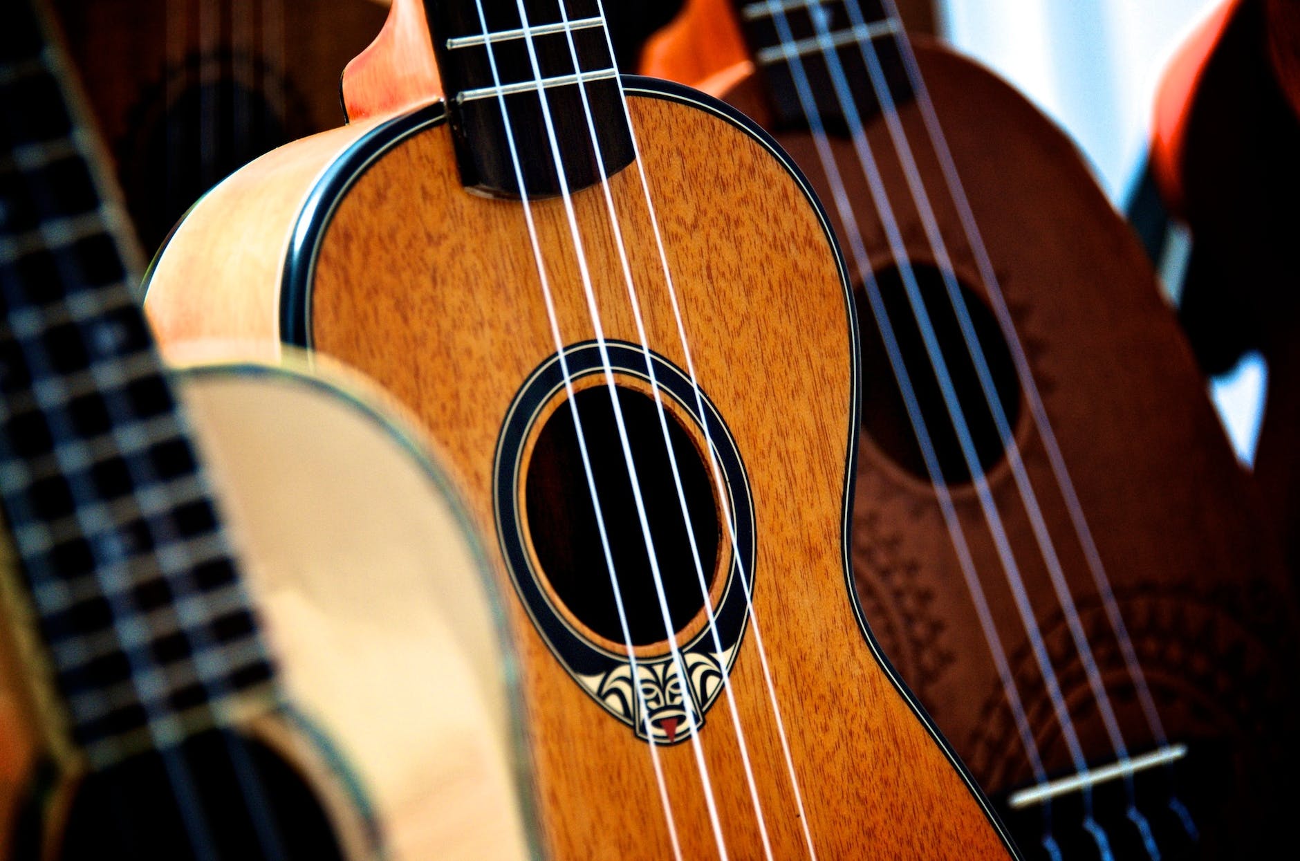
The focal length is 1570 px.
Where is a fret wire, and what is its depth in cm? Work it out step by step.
Location: (169, 682)
Opposite edges: (73, 713), (263, 651)
Apparent size = √((263 - 73)² + (713 - 651)²) = 200 px
Actual size ≈ 4.3 cm
Distance = focal length · actual size / apparent size = 1570 · 4.3 / 200 = 33.8 cm
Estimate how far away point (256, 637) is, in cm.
34.2
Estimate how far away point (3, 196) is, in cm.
34.6
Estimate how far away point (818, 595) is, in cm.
50.2
